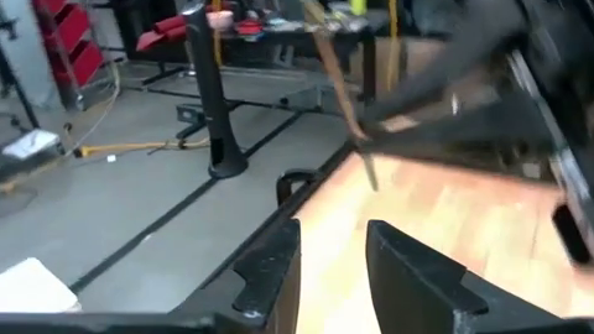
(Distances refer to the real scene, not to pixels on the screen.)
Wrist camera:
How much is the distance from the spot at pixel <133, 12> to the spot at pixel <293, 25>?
About 9.4 feet.

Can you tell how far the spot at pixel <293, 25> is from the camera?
About 7.5 feet.

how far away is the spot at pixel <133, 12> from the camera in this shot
About 14.2 feet.

